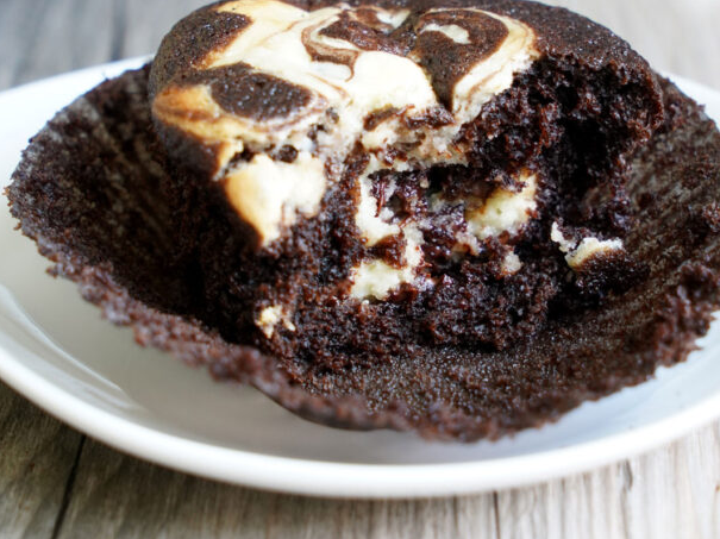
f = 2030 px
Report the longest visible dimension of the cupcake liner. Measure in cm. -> 10.6 cm
